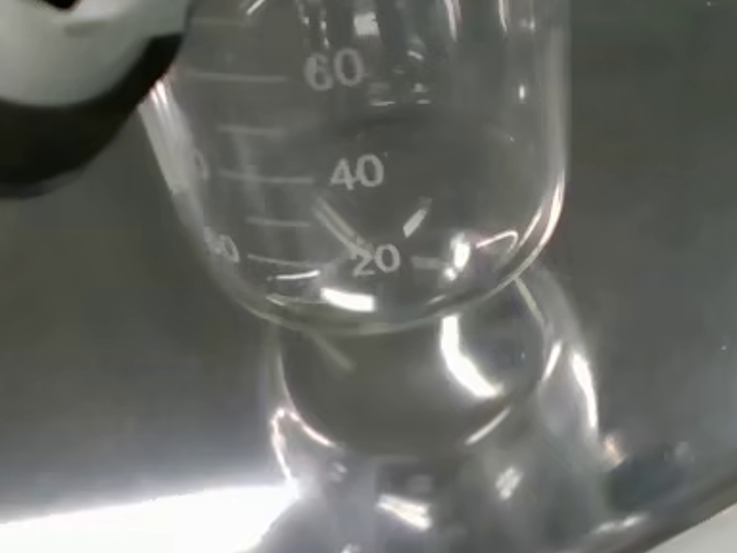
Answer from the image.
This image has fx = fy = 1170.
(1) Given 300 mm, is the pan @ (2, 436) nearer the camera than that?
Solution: yes
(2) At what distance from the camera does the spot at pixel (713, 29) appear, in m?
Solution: roughly 0.19 m
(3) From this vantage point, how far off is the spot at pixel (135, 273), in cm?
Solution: roughly 18 cm
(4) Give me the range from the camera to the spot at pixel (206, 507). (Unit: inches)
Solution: roughly 6 in
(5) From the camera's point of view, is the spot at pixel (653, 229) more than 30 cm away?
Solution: no
